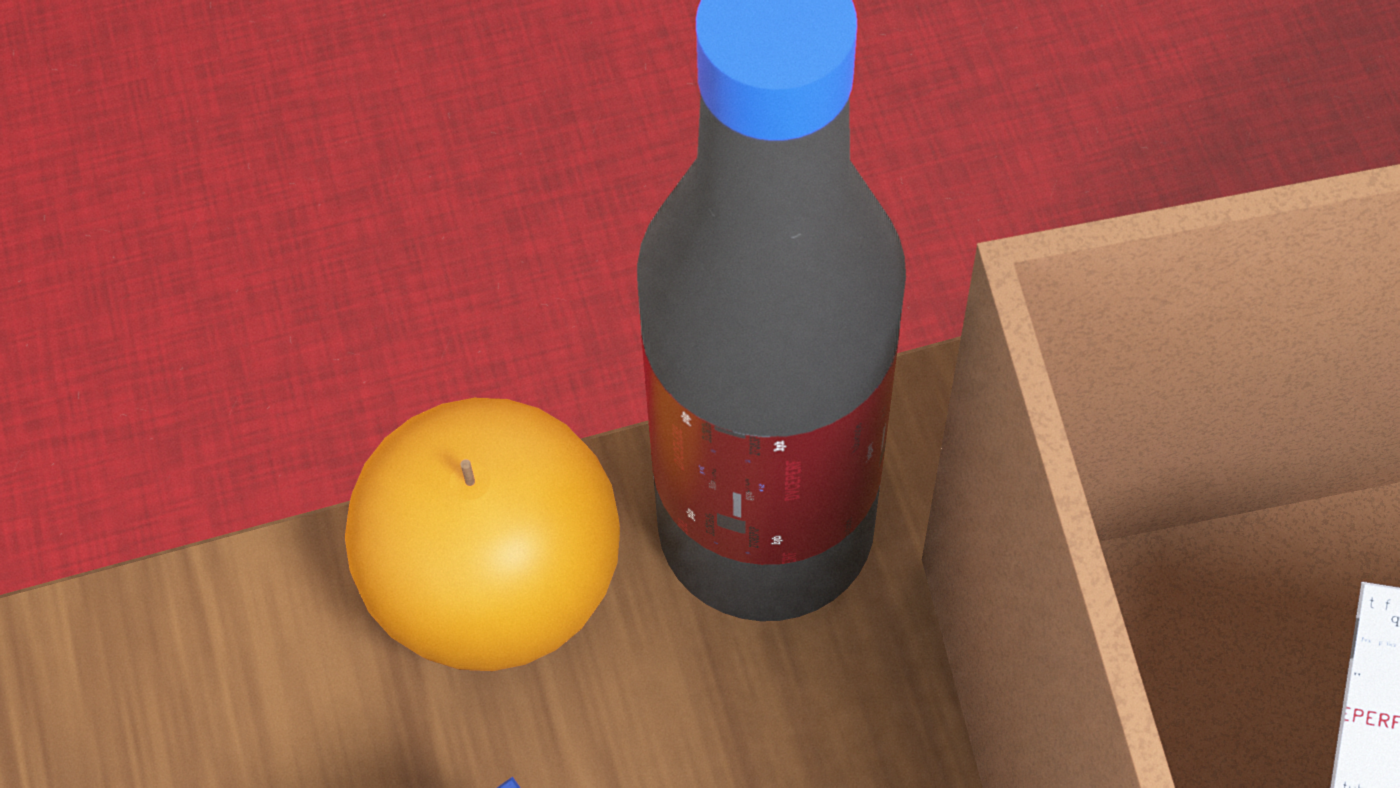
How far away from the viewer does the bottle at (770, 320) sit (cm)? Digits only.

49

From where this photo was taken, how far away is the spot at pixel (340, 491) (cm)? Digits only.

159

Which sits further from the lens, the spot at pixel (838, 400) or the spot at pixel (281, 274)?

spot at pixel (281, 274)

Need the farther of the spot at pixel (466, 520) and the spot at pixel (665, 115) from the camera.

spot at pixel (665, 115)

The spot at pixel (346, 485) — depth (cm)? Digits only.

159

Distance of the spot at pixel (249, 88) from the lens (cm)? Digits only.

174

What distance is there between the spot at pixel (466, 520) and the bottle at (770, 320) (cm)? Digits only.

12

What is the true 3D distance from the spot at pixel (665, 115) to the spot at pixel (838, 400) (cm)? Digits only.

123

